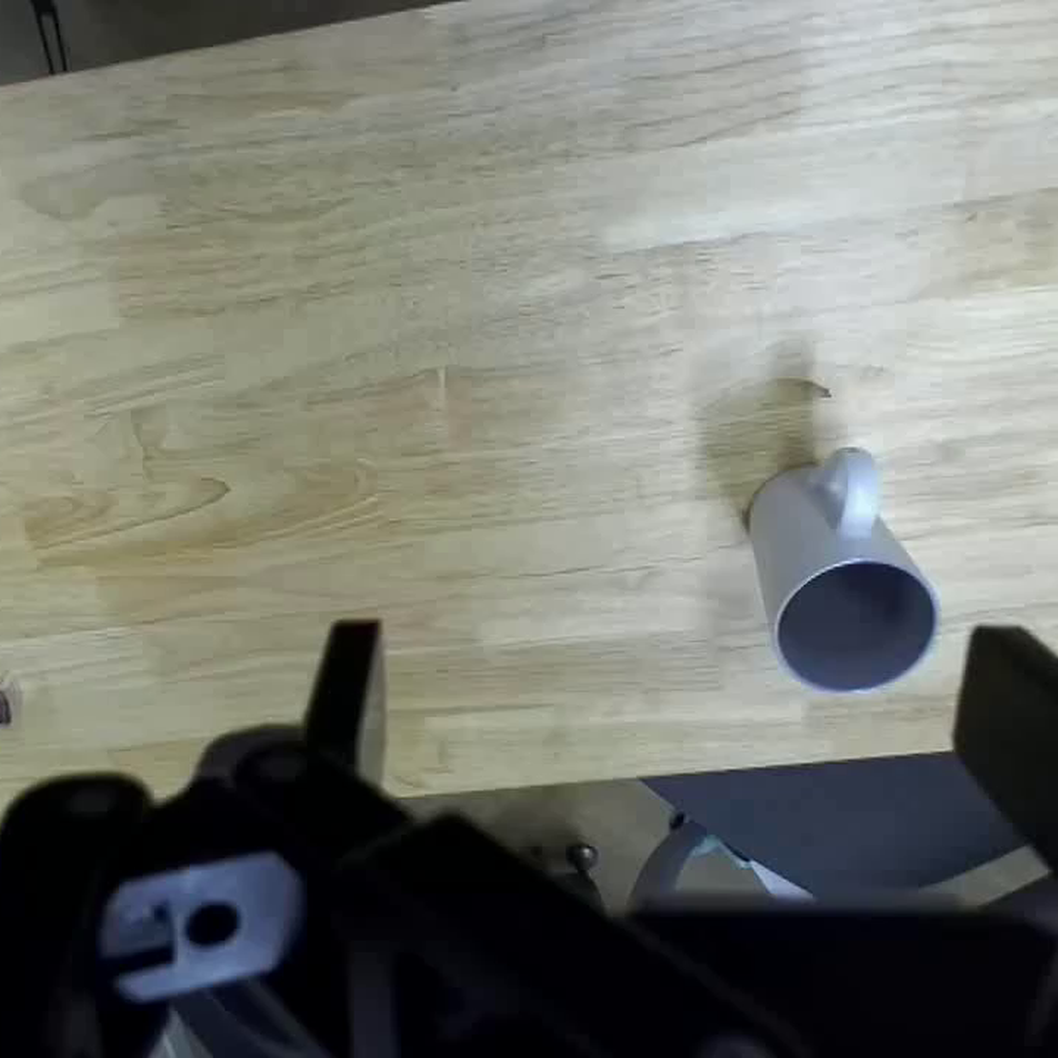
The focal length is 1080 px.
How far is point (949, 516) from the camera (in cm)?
66.4
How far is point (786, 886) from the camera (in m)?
1.144
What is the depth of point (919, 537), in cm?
67.2
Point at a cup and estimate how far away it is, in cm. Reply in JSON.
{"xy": [847, 592], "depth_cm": 64.3}
